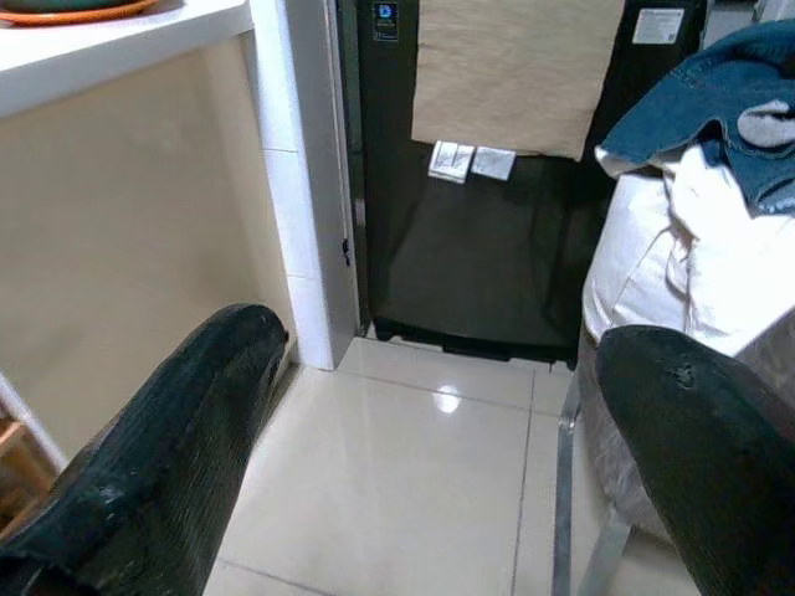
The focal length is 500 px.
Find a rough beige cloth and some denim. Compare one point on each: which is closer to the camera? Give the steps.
Rough beige cloth: pixel (512, 71), depth ≈ 78.7 cm
Denim: pixel (733, 77), depth ≈ 51.1 cm
Depths: 51.1 < 78.7
Closer: denim
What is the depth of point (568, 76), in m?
0.765
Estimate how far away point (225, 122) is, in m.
0.762
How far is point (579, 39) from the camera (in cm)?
73.2
